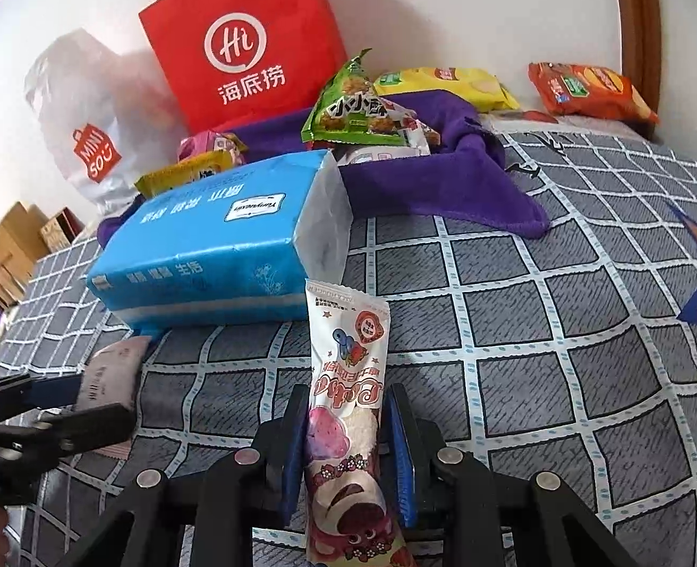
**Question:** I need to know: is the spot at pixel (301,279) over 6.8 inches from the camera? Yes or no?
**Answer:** no

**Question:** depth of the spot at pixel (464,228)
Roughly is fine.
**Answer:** 7 inches

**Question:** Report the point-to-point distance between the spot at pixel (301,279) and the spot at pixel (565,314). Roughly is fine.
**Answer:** 5 inches

